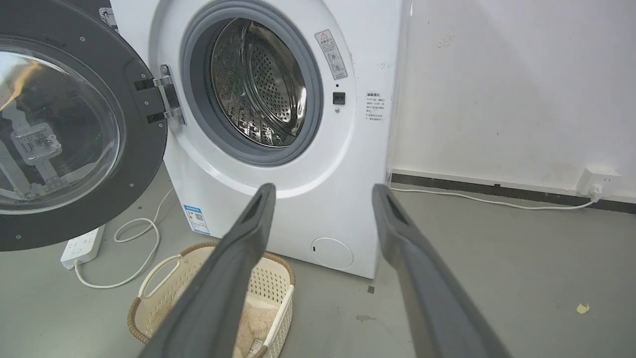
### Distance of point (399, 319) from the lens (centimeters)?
55.8

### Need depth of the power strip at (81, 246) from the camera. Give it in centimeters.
78.0

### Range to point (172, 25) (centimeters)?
48.6

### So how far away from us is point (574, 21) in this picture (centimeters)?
62.2

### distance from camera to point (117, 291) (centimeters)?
65.7

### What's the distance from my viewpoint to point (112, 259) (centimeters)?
76.2

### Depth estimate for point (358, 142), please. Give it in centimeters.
44.6

